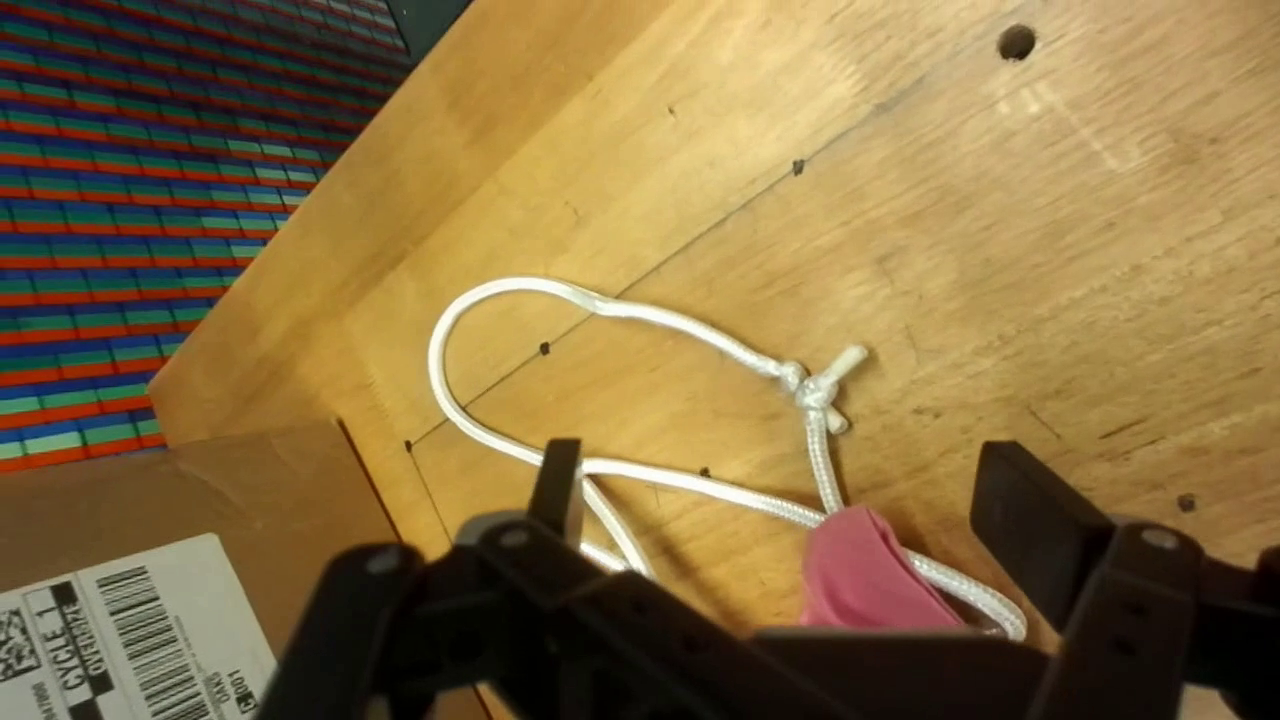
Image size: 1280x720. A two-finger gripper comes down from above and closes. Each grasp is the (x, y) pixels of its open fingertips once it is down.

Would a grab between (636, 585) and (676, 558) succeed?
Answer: No

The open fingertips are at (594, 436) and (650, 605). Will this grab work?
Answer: Yes

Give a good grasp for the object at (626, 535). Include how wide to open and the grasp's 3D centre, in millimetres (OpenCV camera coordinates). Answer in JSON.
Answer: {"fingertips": [[597, 535], [646, 506]], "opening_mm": 28, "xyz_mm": [-9, 62, 292]}

